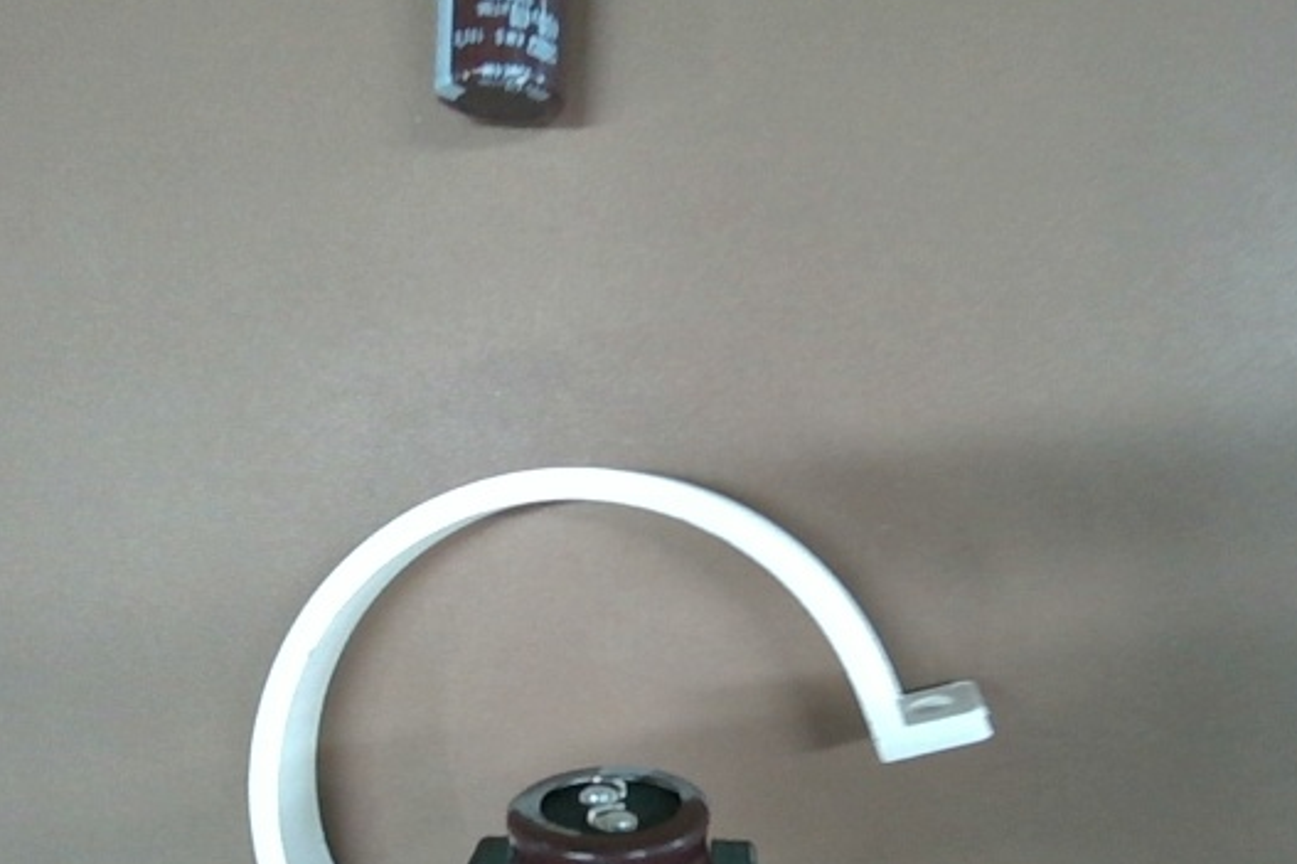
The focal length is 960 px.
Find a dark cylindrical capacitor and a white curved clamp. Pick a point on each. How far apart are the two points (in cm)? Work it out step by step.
Dark cylindrical capacitor: at (503, 13), depth ~ 20.4 cm
White curved clamp: at (936, 717), depth ~ 21.9 cm
Difference across the image ~ 18.2 cm
Depth difference = 21.9 - 20.4 = 1.5 cm
Total distance = sqrt(difference across the image**2 + depth difference**2) = sqrt(18.2**2 + 1.5**2) = 18.3 cm
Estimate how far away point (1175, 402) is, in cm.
22.9
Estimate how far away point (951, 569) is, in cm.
23.7
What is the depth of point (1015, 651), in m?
0.238
